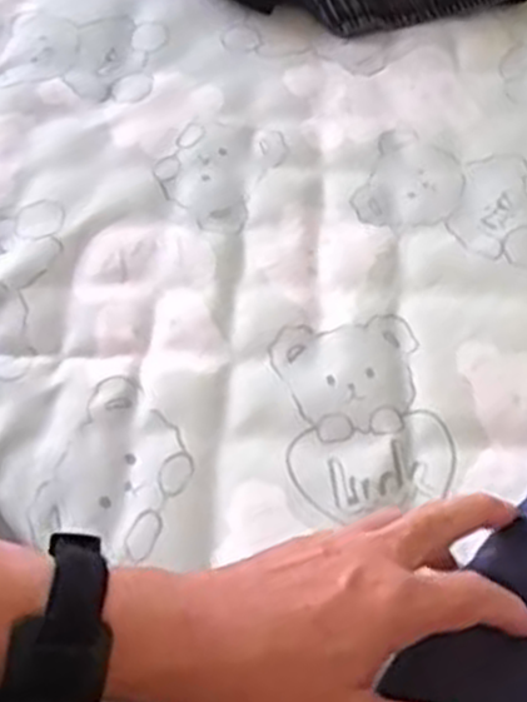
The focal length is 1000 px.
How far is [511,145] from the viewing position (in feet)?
2.292

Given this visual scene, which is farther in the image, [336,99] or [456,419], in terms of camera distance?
[336,99]

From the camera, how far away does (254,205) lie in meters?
0.686

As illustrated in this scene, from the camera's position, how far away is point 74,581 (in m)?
0.404

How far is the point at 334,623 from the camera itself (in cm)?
41.9

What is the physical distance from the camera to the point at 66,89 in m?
0.755

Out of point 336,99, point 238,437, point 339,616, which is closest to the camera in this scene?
point 339,616

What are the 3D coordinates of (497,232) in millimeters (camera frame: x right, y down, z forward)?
(156, -79, 655)

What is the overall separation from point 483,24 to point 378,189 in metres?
0.201

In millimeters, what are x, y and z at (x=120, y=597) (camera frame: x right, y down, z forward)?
(-54, 91, 408)

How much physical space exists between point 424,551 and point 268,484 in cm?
11.4

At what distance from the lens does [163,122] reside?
73.8cm

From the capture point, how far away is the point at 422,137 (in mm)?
714

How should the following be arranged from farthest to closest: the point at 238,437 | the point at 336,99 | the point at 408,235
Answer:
the point at 336,99, the point at 408,235, the point at 238,437

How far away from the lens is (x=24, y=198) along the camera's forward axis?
69.6 cm

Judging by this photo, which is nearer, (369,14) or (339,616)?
(339,616)

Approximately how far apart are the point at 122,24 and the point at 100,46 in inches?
1.27

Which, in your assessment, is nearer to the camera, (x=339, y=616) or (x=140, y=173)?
(x=339, y=616)

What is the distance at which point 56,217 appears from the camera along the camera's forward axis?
686 millimetres

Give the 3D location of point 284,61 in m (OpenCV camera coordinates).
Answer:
(0.016, -0.229, 0.771)

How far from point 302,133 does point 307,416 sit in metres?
0.237

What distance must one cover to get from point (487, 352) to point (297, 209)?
0.167 m

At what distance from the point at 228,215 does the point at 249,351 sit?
0.115 metres
